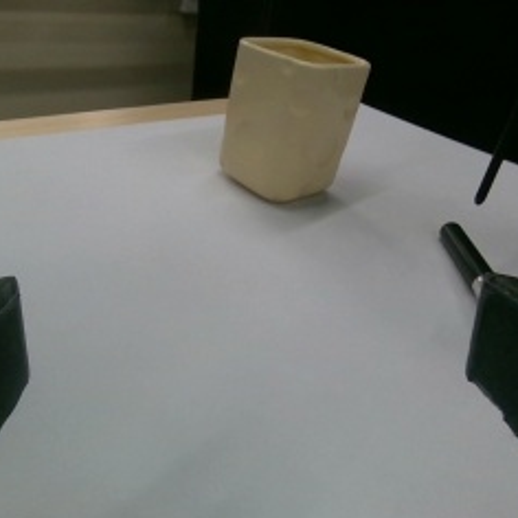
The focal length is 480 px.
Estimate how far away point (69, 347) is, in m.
0.226
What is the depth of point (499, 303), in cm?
8.5
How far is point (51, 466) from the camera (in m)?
0.177
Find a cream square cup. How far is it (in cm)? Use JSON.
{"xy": [297, 80], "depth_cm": 32.2}
